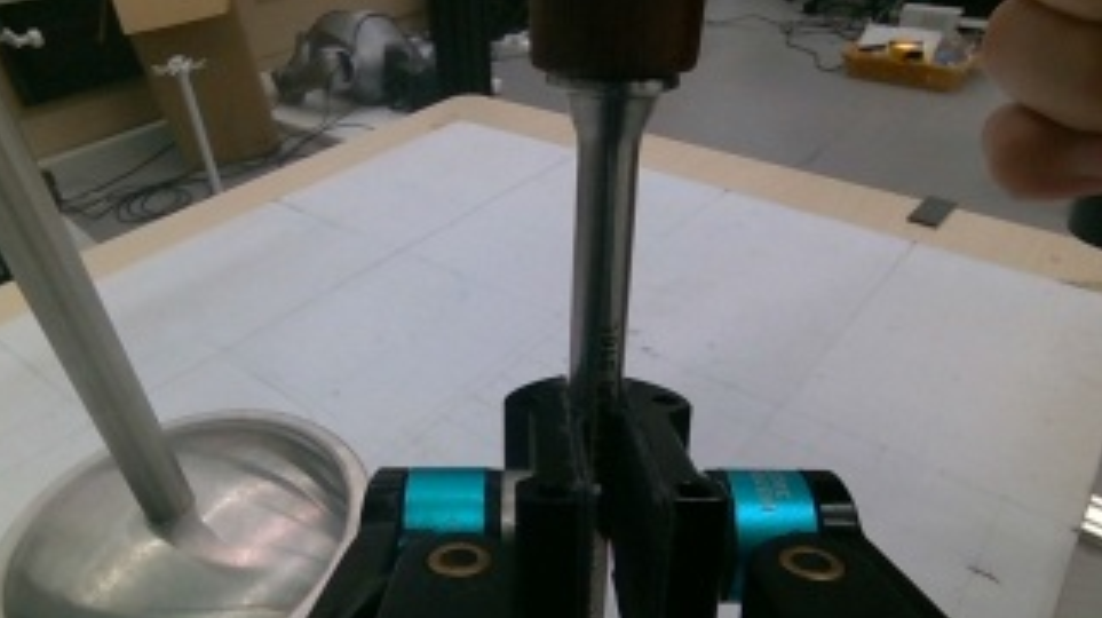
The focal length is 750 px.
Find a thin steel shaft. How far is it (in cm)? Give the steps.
Position in the image: (12, 190)
Edges: (9, 264), (66, 232)
Size in the image = √((66 − 9)² + (264 − 232)²) = 65 px
Physical size ≈ 1.8 cm
Distance from the camera = focal length × physical size ÷ size in the image = 750 × 1.8 ÷ 65 = 20.8 cm
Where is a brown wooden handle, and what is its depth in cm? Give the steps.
Position in the image: (602, 39)
Edges: (533, 39), (698, 39)
Size in the image = 698 − 533 = 165 px
Physical size ≈ 1.9 cm
Distance from the camera = focal length × physical size ÷ size in the image = 750 × 1.9 ÷ 165 = 8.6 cm
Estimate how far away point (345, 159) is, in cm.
58.8
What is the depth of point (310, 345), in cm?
39.7
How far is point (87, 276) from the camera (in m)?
0.223
